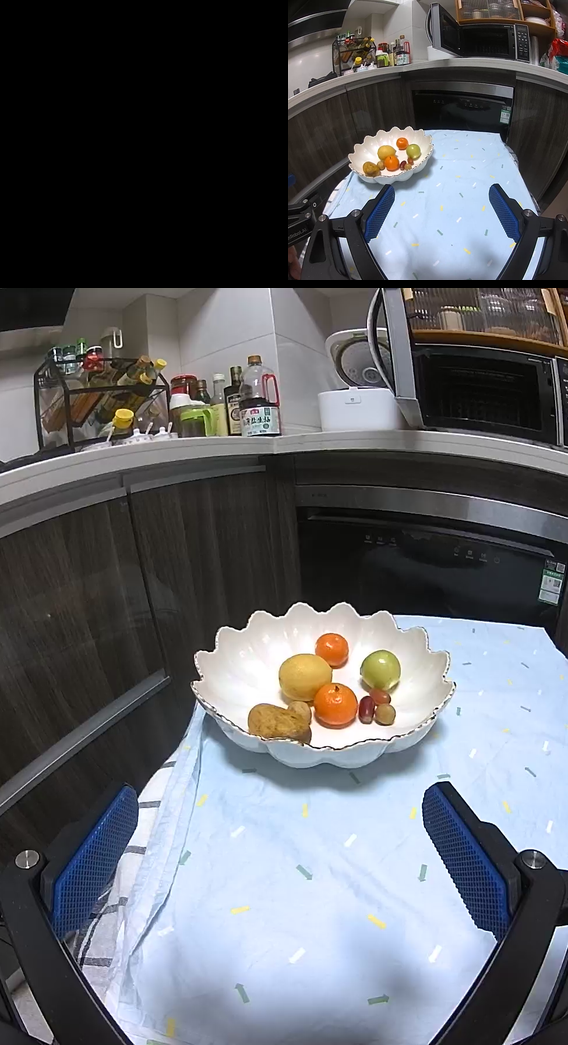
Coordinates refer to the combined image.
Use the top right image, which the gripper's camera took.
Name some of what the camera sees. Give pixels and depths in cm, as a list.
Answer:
- bowl [362,148]: 44.8 cm
- microwave [482,40]: 58.5 cm
- lemon [386,152]: 41.3 cm

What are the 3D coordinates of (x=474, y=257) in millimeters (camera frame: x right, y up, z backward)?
(76, -208, -155)

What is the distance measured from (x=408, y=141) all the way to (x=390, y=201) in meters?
0.420

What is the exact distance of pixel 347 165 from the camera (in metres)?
0.601

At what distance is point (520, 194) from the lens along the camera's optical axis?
0.251 meters

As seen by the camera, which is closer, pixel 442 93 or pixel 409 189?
pixel 409 189

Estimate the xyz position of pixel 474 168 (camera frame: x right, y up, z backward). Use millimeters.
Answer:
(138, -84, -377)

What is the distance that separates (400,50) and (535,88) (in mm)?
819

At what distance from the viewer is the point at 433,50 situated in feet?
2.656

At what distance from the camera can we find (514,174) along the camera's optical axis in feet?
1.031

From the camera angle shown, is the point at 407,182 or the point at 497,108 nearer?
the point at 407,182

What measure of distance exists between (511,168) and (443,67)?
0.550 m

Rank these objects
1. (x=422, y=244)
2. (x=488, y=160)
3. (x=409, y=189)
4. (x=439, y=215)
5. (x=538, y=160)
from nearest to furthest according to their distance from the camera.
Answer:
(x=422, y=244)
(x=439, y=215)
(x=409, y=189)
(x=488, y=160)
(x=538, y=160)

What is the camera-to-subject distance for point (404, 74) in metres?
0.754

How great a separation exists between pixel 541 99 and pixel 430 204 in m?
0.568

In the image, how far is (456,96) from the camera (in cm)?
63.6

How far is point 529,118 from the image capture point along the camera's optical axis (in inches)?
17.64

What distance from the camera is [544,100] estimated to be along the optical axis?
37.2cm
